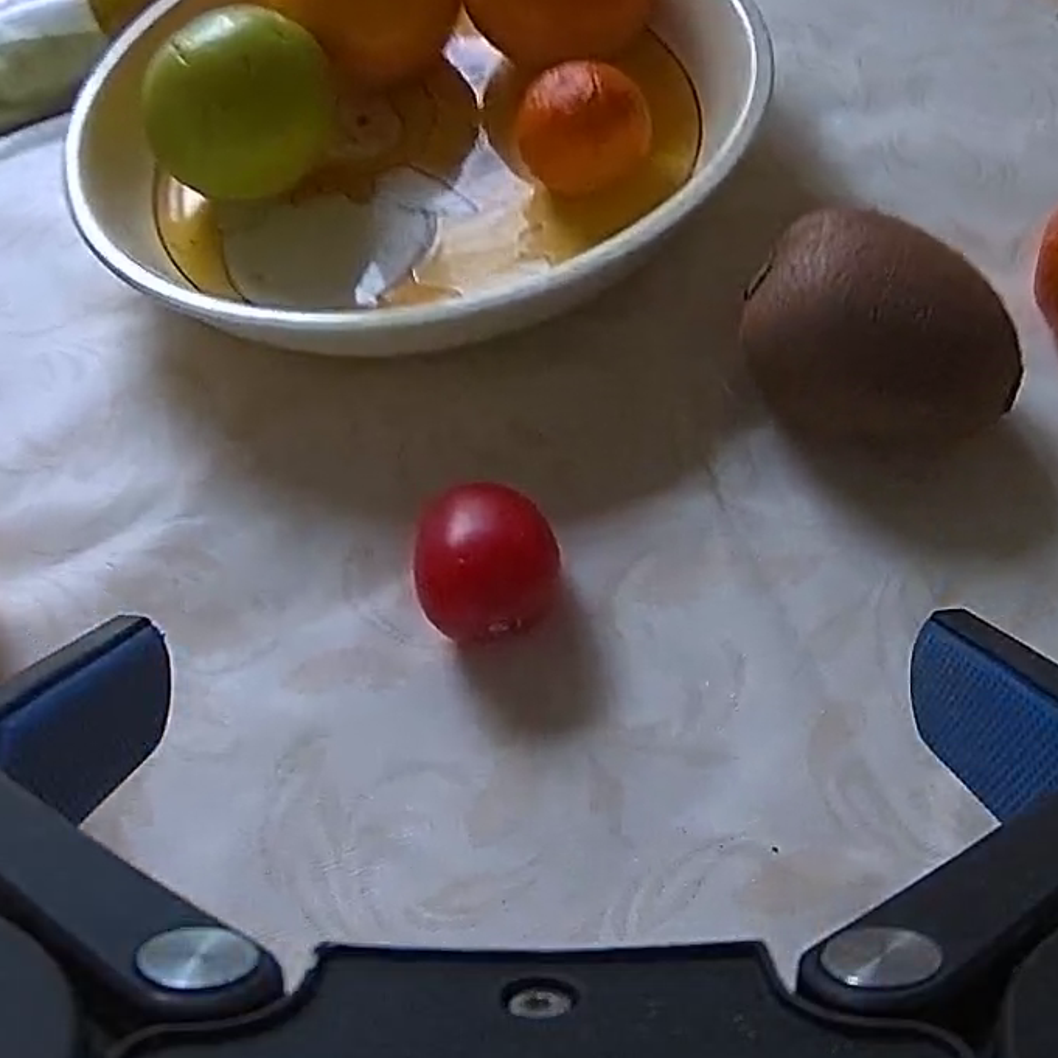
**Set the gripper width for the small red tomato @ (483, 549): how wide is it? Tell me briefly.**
Best guess: 29 mm.

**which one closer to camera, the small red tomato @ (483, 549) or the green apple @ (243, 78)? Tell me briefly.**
The closer one is the small red tomato.

